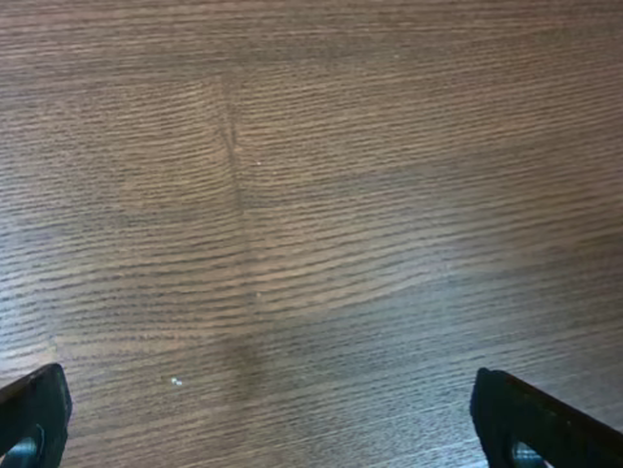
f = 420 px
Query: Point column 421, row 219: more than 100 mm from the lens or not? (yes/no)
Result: Yes.
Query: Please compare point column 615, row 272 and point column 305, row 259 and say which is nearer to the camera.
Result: point column 305, row 259
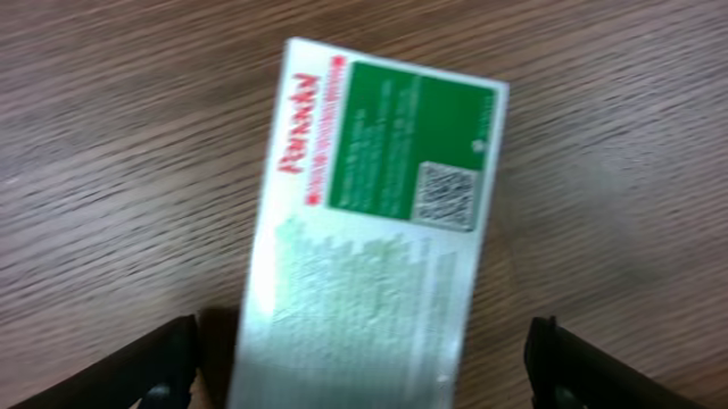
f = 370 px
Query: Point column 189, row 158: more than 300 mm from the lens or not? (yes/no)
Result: No.
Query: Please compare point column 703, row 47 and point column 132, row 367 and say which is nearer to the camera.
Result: point column 132, row 367
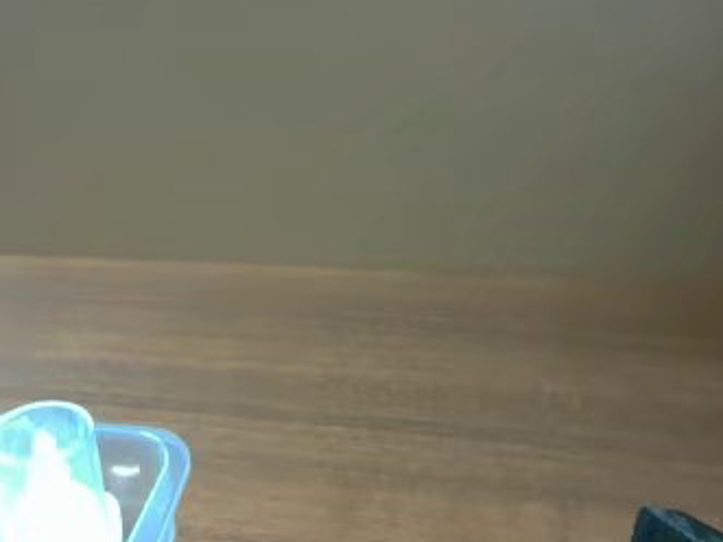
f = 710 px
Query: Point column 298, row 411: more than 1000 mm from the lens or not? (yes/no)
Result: No.
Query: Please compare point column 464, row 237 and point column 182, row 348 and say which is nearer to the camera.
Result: point column 182, row 348
